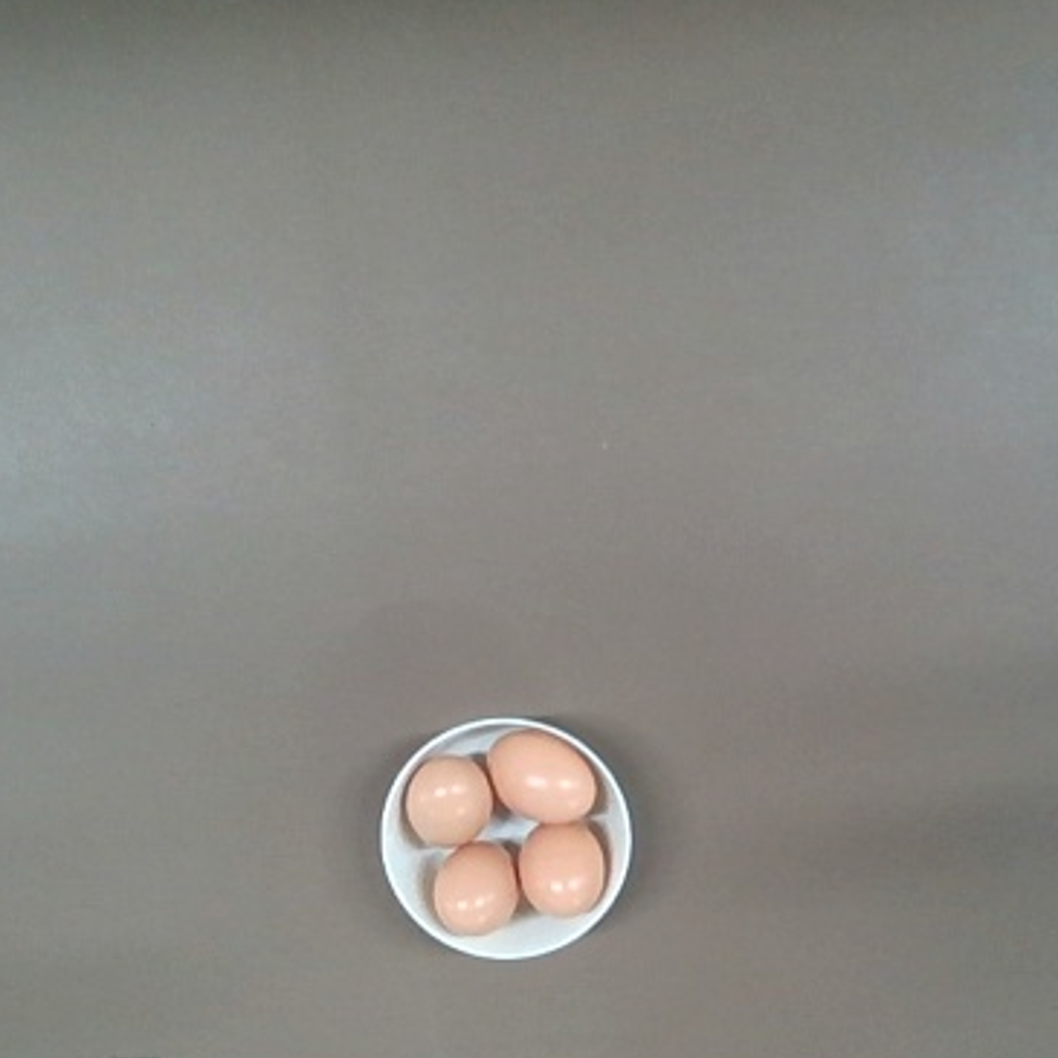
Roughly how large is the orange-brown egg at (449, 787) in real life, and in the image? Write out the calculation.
True span ~ 4.1 cm
Edges: (449, 757), (449, 844)
Apparent span = 844 - 757 = 87 px
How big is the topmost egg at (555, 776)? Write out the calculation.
True span ~ 4.9 cm
Edges: (491, 776), (592, 776)
Apparent span = 592 - 491 = 101 px
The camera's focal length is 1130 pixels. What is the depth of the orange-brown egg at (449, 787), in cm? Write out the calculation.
Depth = focal length * true span / apparent span = 1130 * 4.1 / 87 = 53.3 cm
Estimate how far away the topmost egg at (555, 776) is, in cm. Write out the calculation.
Depth = focal length * true span / apparent span = 1130 * 4.9 / 101 = 54.8 cm
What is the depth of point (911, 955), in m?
0.595
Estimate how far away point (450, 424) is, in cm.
54.8
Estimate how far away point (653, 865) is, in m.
0.585
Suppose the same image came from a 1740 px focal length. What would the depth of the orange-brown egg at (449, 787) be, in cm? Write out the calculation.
Depth = focal length * true span / apparent span = 1740 * 4.1 / 87 = 82.0 cm
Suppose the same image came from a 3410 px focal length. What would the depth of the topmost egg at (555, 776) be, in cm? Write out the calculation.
Depth = focal length * true span / apparent span = 3410 * 4.9 / 101 = 165.4 cm
